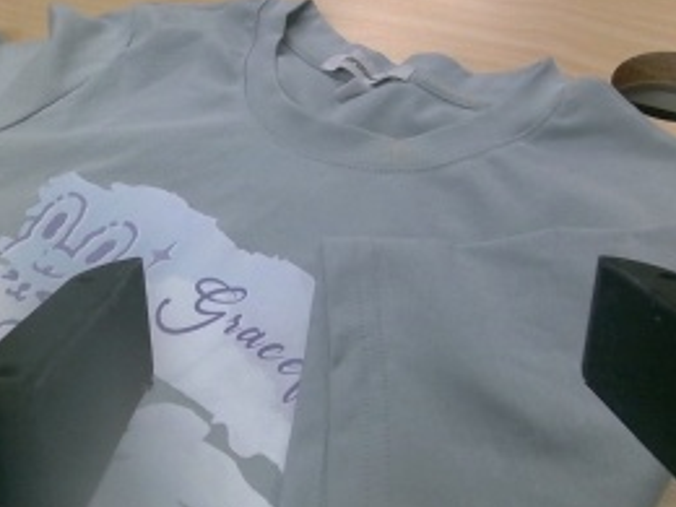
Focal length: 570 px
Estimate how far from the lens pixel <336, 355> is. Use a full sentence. By my estimate, pixel <336, 355> is 18.3 cm from the camera.
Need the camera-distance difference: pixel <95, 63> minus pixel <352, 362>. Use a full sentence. Pixel <95, 63> is more remote from the camera than pixel <352, 362> by 13.5 cm.
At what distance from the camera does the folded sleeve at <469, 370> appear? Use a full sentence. Along the camera's viewing axis, the folded sleeve at <469, 370> is 17.3 cm out.
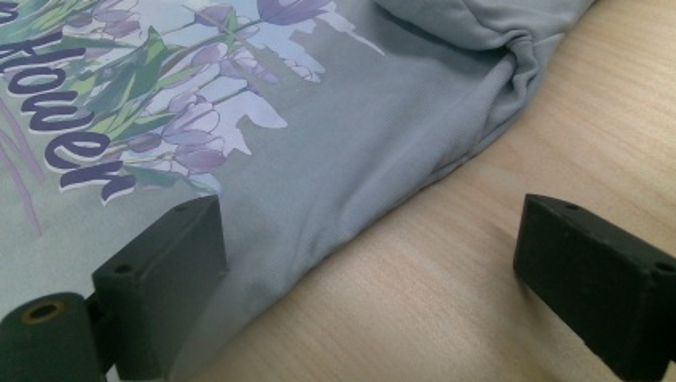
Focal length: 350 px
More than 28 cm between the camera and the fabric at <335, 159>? Nope.
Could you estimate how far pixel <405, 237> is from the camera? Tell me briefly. Looking through the camera, pixel <405, 237> is about 10.4 cm away.
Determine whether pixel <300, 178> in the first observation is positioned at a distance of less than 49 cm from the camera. Yep.
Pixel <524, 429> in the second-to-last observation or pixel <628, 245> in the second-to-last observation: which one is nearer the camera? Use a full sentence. Between pixel <524, 429> in the second-to-last observation and pixel <628, 245> in the second-to-last observation, the one that comes first in depth is pixel <524, 429> in the second-to-last observation.
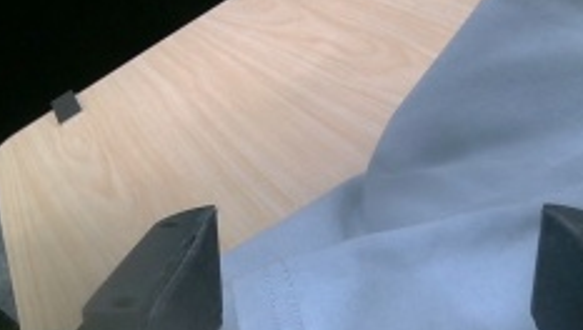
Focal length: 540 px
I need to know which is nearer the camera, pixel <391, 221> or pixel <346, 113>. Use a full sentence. Measured from the camera, the closer of pixel <391, 221> and pixel <346, 113> is pixel <391, 221>.
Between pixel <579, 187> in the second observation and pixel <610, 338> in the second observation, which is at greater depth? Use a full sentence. Depth comparison of pixel <579, 187> in the second observation and pixel <610, 338> in the second observation: the farther is pixel <579, 187> in the second observation.
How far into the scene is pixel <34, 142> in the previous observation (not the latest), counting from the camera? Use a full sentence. The camera is separated from pixel <34, 142> in the previous observation (not the latest) by 12.3 cm.
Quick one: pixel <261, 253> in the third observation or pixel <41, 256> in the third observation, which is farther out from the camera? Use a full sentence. As for pixel <41, 256> in the third observation and pixel <261, 253> in the third observation, the farther away is pixel <41, 256> in the third observation.
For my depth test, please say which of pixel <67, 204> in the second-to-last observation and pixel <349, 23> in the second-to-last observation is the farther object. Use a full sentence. Of pixel <67, 204> in the second-to-last observation and pixel <349, 23> in the second-to-last observation, the more distant from the viewpoint is pixel <349, 23> in the second-to-last observation.
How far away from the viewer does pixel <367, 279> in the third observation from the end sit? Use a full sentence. Seen from the camera, pixel <367, 279> in the third observation from the end lies at a depth of 19.5 cm.
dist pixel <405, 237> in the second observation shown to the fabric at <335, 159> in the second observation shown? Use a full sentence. As the crow flies, pixel <405, 237> in the second observation shown to the fabric at <335, 159> in the second observation shown is 3.5 cm.
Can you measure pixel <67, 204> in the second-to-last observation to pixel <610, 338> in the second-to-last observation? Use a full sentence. A string stretched from pixel <67, 204> in the second-to-last observation to pixel <610, 338> in the second-to-last observation would measure 14.7 cm.
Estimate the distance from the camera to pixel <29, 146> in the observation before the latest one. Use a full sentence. Seen from the camera, pixel <29, 146> in the observation before the latest one lies at a depth of 12.2 cm.
